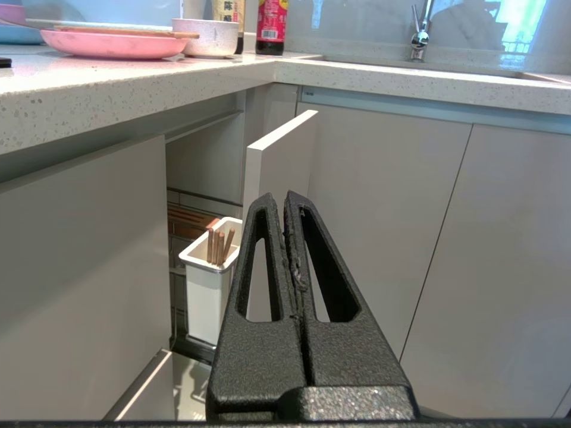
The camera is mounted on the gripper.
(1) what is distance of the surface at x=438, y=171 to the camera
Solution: 75.0 cm.
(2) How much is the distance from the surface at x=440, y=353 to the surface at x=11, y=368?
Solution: 84.5 cm.
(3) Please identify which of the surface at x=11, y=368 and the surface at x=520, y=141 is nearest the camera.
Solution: The surface at x=11, y=368.
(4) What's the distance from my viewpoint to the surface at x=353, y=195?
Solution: 81.4 cm.
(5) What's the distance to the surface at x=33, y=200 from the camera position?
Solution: 30.0 cm.
